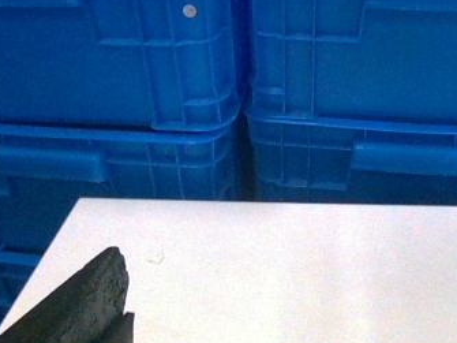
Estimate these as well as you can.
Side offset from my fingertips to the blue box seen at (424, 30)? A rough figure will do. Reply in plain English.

The sideways correction needed to align the end effector with the blue box seen at (424, 30) is 9 cm right.

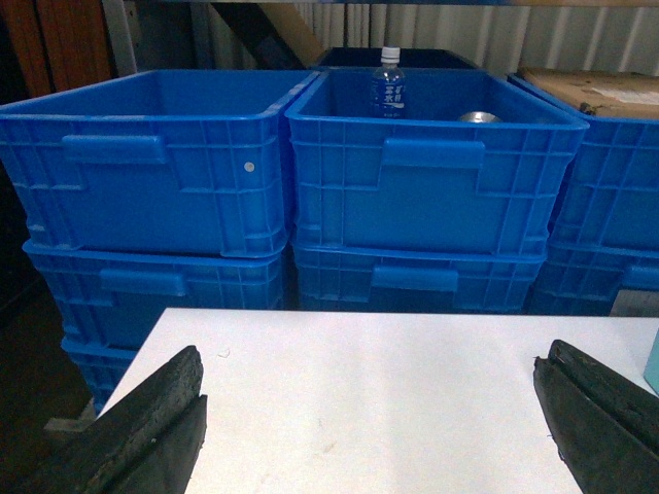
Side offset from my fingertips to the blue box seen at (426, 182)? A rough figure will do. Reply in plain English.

The sideways correction needed to align the end effector with the blue box seen at (426, 182) is 9 cm right.

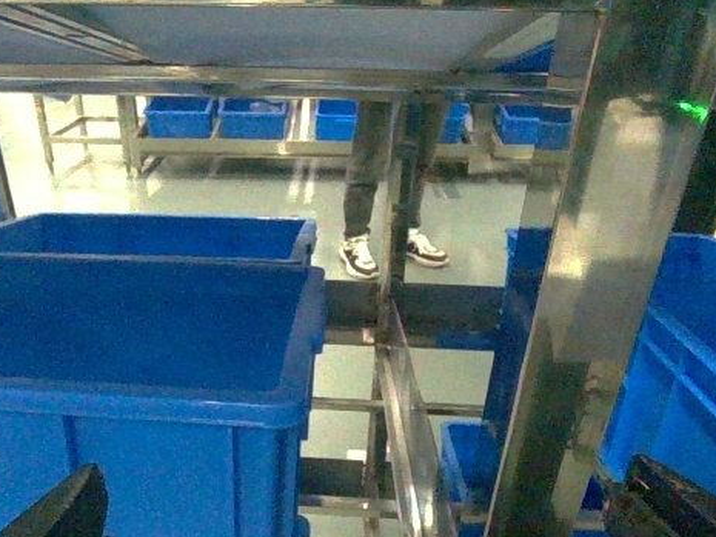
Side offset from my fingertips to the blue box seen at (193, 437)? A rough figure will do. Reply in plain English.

The sideways correction needed to align the end effector with the blue box seen at (193, 437) is 8 cm left.

